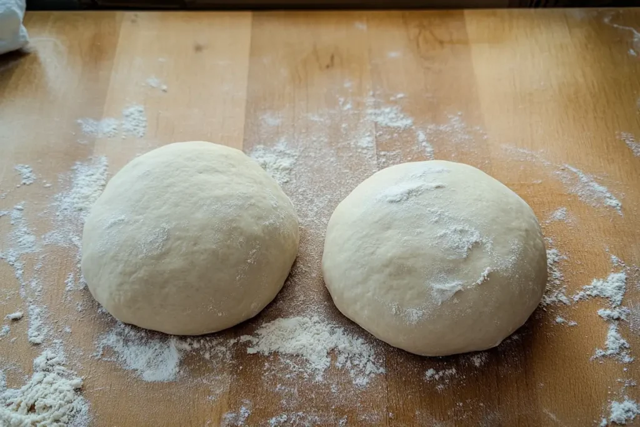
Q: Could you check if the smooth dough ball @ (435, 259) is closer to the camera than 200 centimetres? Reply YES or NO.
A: YES
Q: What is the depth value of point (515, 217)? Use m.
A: 0.731 metres
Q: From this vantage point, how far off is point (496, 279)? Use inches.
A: 27.4 inches
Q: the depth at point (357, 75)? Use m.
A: 0.938 metres
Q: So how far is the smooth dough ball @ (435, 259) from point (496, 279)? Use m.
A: 0.055 metres
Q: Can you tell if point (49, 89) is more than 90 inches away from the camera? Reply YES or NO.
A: NO
